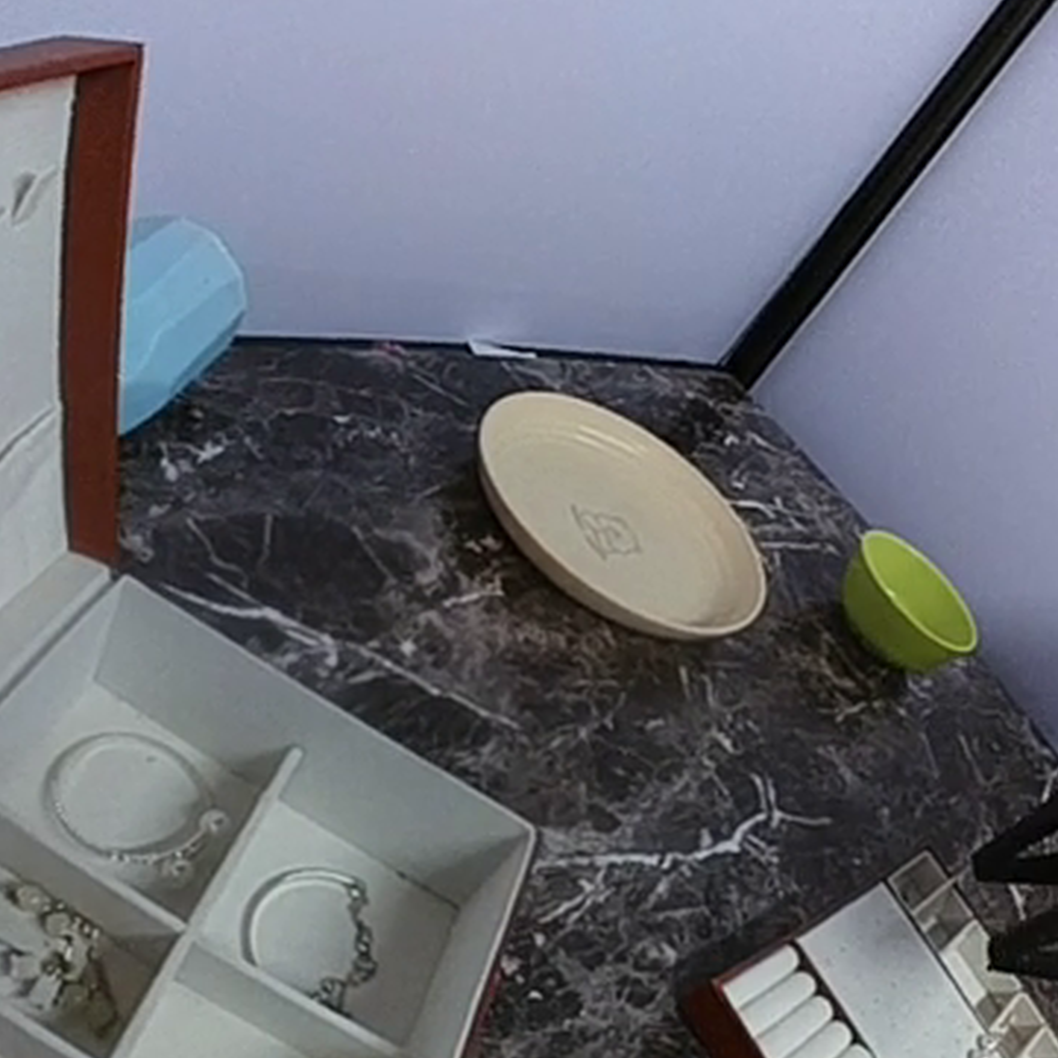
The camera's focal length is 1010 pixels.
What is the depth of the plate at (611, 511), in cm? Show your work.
Physical size ≈ 19.3 cm
Edge pixels: (501, 402), (731, 632)
Size in the image = √((731 - 501)² + (632 - 402)²) = 325 px
Depth = focal length × physical size / size in the image = 1010 × 19.3 / 325 = 60.0 cm
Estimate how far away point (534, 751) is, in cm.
45.3
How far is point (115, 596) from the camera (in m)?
0.317
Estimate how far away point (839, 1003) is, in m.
0.409
